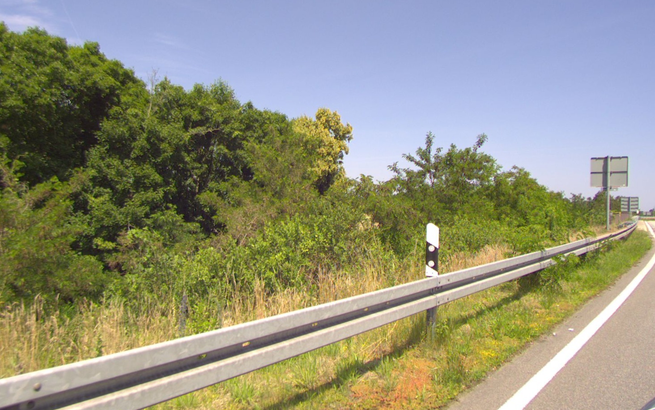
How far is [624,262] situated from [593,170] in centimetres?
1875

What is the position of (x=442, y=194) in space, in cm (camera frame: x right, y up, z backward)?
(580, 52, -2322)

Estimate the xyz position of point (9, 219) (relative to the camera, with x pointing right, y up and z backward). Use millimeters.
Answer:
(-5476, -243, -7193)

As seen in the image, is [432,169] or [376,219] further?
[432,169]

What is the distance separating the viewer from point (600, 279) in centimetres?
901

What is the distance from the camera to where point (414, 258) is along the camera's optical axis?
1220 cm

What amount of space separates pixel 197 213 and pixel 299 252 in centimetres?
2197

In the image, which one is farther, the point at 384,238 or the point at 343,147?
the point at 343,147

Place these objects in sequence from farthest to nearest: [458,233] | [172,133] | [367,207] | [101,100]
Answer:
1. [101,100]
2. [172,133]
3. [458,233]
4. [367,207]

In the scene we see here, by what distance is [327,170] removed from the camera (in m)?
31.5

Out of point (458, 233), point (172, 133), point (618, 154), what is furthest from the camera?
point (618, 154)

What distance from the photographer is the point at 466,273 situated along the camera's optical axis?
9.81 meters

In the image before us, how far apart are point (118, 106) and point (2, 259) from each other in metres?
20.7

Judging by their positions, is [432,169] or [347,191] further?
[432,169]

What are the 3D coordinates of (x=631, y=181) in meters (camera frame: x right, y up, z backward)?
(17.19, 1.29, -26.92)

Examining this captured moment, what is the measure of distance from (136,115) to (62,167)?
16.5 ft

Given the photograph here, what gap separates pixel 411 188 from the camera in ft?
73.9

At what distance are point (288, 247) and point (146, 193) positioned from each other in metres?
17.5

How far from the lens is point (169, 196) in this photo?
2786 centimetres

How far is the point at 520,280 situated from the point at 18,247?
826 centimetres

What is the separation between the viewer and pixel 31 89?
1973 cm

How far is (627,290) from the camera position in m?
8.44

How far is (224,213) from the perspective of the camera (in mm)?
10852
